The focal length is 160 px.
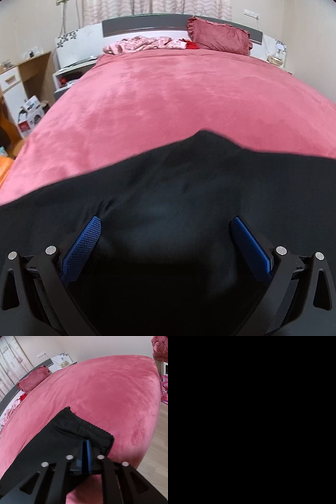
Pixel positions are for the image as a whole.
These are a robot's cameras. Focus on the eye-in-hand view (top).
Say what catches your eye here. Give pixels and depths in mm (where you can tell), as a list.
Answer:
- black pants [179, 186]: 130 mm
- dark red pillow [218, 36]
- pink bed cover [166, 103]: 253 mm

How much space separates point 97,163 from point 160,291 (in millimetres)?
144

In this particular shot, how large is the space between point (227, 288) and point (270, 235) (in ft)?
0.17

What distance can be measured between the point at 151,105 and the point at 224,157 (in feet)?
0.52

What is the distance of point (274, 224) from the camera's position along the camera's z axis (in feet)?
0.34

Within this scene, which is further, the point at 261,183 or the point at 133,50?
the point at 133,50

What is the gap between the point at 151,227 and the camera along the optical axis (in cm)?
10.6

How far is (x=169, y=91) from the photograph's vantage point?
0.29 meters

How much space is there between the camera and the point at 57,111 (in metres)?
0.30

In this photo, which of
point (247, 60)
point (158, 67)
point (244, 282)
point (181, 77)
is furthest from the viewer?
point (247, 60)

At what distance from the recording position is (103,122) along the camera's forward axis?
22.7 centimetres

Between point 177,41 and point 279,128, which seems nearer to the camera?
point 279,128

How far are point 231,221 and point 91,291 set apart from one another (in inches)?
4.41

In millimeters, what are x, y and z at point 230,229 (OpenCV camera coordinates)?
(46, 44, 104)

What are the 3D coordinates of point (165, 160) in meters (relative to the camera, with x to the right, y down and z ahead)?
(-0.003, -0.008, 0.149)

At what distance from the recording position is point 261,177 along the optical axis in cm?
13.3

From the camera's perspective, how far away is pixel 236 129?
0.20 metres

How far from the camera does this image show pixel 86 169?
6.47 inches
